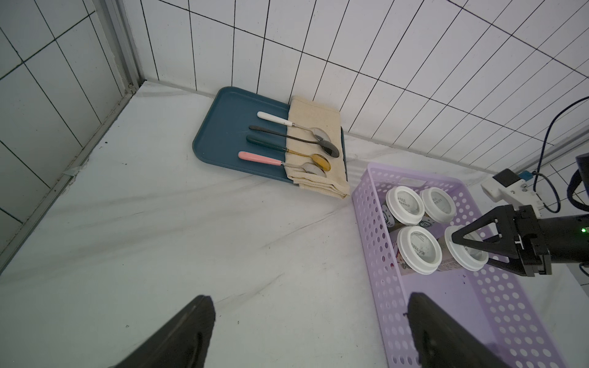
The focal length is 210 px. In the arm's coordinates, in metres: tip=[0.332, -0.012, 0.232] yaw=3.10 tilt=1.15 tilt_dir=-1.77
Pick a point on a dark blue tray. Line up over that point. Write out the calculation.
Dark blue tray: pixel (223, 127)
Where the gripper would land: (244, 334)
Gap right in the picture ≈ -0.100 m
Gap up in the picture ≈ 0.332 m
Picture right, in the arm's axes = (cos(yaw), sin(yaw)) = (cos(3.10), sin(3.10)) = (-0.999, 0.042)
Picture up, in the arm's axes = (-sin(yaw), cos(yaw)) = (-0.042, -0.999)
Move = gap right × picture right + gap up × picture up = -0.100 × (-0.999, 0.042) + 0.332 × (-0.042, -0.999) = (0.086, -0.336) m
New position = tip + move = (0.332, -0.012) + (0.086, -0.336) = (0.418, -0.348) m
Length of the move = √(0.086² + (-0.336)²) = 0.347 m
Lined up before moving (within 0.02 m)? 0.347 ≥ 0.02, so no
